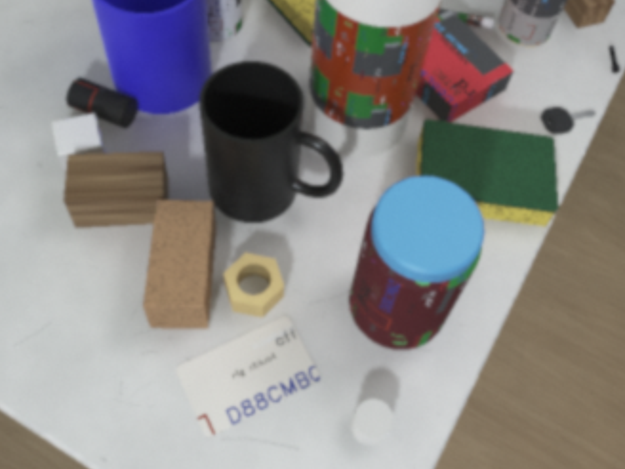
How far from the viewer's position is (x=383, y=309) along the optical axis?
486 mm

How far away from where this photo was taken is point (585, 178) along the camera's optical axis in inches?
59.75

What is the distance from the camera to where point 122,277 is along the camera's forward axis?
55.8cm

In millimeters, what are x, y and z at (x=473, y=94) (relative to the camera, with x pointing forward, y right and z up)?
(624, 138, 120)

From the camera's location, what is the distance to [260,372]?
0.53 meters

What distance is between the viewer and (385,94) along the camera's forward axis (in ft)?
1.80

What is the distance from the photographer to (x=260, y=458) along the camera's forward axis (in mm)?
503

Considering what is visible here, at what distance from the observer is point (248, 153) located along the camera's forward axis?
499mm

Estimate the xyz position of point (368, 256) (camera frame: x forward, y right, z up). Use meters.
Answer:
(0.459, 0.035, -0.013)

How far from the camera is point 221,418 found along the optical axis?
0.51 metres

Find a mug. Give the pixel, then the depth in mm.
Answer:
(159, 42), 553 mm

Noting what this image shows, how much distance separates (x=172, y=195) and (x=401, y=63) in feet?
0.68
